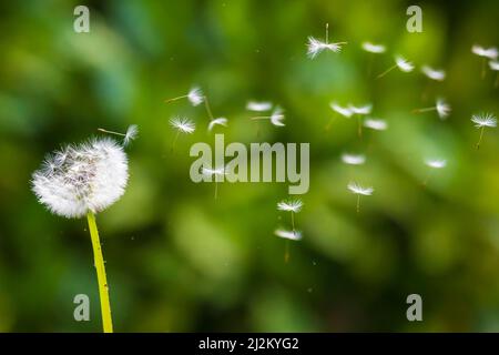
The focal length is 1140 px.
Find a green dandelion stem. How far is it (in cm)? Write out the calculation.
Location: (100, 274)
Edge pixels: (91, 212), (109, 332)
Size in the image = sqrt((109 - 91)**2 + (332 - 212)**2) = 121 px
True size ~ 5.6 cm
Depth = focal length * true size / size in the image = 1140 * 5.6 / 121 = 52.8 cm
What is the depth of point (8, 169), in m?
0.743
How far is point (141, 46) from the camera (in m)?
0.767
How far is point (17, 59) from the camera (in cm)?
74.1
